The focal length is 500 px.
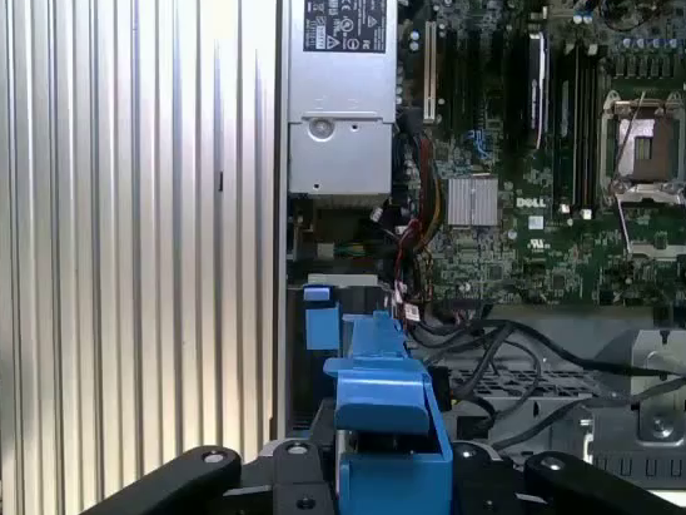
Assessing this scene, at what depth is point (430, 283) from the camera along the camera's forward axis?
0.45 m

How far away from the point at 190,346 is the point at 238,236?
11.3cm

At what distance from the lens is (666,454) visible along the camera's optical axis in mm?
377

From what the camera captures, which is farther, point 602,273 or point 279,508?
point 602,273

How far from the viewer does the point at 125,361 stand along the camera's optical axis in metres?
0.46

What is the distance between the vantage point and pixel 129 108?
1.497 ft

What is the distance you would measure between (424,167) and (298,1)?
5.87 inches

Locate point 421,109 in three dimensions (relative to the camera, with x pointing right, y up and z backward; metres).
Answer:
(0.069, 0.130, -0.439)

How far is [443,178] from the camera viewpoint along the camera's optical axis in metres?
0.45

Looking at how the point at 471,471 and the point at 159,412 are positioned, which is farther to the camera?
the point at 159,412

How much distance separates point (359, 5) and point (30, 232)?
0.36 metres

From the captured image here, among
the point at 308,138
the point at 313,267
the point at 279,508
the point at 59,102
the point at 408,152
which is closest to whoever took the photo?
the point at 279,508

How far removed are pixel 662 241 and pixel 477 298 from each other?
17.9 cm

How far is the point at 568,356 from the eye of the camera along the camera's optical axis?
0.45 metres

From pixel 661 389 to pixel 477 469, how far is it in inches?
12.10

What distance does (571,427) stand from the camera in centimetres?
33.9

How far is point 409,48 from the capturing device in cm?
44.0

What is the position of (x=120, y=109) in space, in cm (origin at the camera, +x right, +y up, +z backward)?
(-20.7, 13.7, -45.6)

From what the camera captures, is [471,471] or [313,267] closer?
[471,471]

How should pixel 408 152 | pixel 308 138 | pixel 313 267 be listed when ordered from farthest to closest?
1. pixel 408 152
2. pixel 313 267
3. pixel 308 138

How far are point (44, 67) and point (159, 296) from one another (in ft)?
0.78

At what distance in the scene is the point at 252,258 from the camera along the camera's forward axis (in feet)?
1.52

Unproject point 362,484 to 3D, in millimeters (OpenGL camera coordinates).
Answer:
(4, -46, -99)
